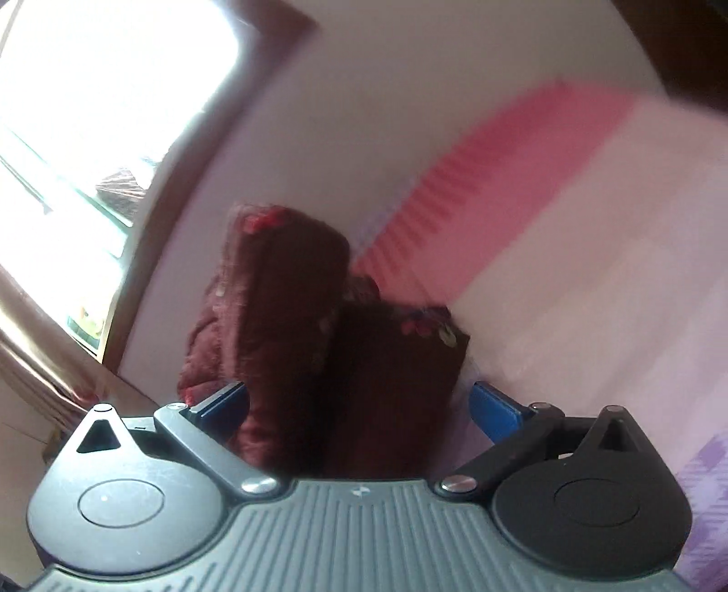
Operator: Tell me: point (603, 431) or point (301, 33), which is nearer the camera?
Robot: point (603, 431)
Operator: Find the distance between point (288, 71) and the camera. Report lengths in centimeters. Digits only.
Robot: 59.1
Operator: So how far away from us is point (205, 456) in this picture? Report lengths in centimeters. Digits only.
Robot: 6.4
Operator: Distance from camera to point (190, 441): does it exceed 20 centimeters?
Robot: No
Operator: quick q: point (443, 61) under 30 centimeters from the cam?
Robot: No
